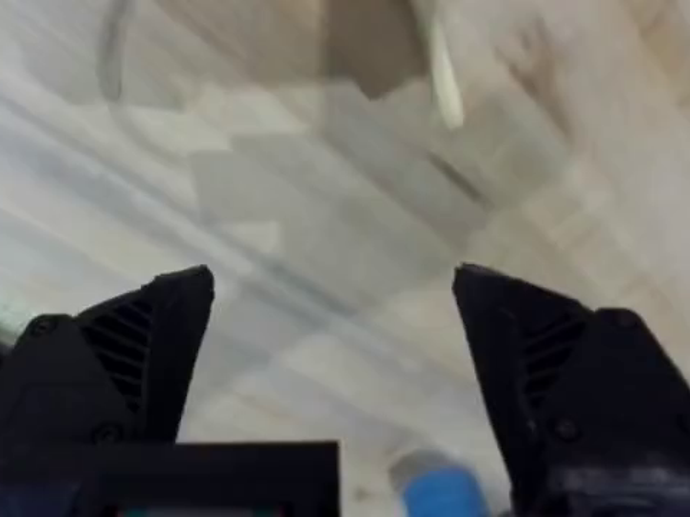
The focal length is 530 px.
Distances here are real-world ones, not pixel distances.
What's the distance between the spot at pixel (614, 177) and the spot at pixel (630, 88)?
Roughly 56 mm.
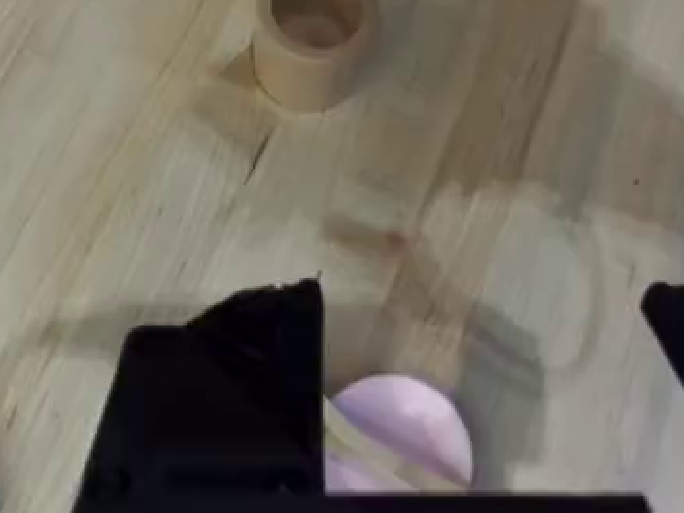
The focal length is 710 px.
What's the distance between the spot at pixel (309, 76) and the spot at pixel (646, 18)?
Roughly 216 mm.
